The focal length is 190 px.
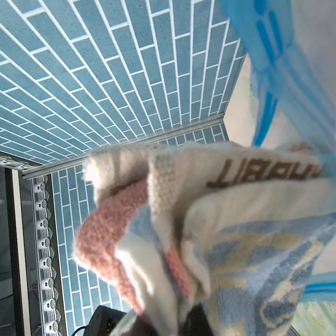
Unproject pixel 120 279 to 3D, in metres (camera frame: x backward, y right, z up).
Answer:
(-0.076, -0.020, -0.043)

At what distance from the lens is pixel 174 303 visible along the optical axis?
0.067m

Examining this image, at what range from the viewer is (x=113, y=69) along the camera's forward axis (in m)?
0.464

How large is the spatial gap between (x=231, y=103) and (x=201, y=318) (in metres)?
0.674

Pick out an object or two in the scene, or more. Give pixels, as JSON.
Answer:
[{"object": "folded towel", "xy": [215, 218]}]

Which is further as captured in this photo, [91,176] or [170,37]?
[170,37]

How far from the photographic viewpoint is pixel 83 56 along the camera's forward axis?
41.1 cm

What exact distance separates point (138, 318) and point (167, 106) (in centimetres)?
65.8

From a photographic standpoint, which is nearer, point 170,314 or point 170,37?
point 170,314

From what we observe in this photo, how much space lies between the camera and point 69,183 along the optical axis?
34.05 inches

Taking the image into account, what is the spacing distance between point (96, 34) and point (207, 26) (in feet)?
0.769

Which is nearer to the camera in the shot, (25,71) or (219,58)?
(25,71)

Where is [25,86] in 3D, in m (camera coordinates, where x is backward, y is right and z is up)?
(-0.445, -0.334, 0.177)

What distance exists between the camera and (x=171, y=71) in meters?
0.519

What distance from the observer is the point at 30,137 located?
0.639 m

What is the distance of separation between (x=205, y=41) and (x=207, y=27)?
34 mm

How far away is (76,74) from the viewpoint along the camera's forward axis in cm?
45.0

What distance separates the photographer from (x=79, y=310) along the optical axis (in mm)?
756
